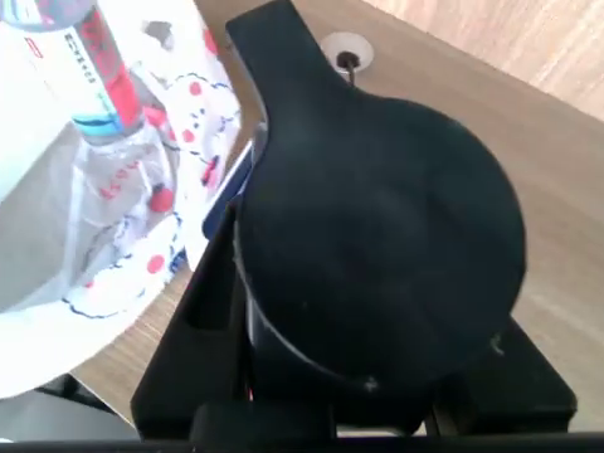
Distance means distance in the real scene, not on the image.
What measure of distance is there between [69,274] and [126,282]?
3.13 inches

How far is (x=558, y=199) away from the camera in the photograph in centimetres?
40.5

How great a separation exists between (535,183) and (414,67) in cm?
17.5

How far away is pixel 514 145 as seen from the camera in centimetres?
42.5

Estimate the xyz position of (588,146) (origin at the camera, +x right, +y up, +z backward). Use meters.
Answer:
(0.296, 0.083, -0.431)

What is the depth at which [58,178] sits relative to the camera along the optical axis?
1.173ft

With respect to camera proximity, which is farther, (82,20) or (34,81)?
(34,81)

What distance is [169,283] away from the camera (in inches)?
13.29

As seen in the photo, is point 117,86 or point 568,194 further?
point 568,194

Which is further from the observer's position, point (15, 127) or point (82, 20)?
point (15, 127)

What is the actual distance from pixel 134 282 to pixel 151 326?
0.053 meters

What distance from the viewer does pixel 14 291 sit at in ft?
1.034

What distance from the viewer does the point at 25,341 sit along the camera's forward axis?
0.246 m

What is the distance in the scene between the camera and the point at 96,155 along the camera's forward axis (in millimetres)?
365

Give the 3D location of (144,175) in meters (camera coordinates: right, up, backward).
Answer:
(-0.139, 0.045, -0.355)

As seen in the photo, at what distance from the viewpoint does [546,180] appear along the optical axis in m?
0.412

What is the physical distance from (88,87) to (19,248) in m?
0.149

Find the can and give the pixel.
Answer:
[82, 63]
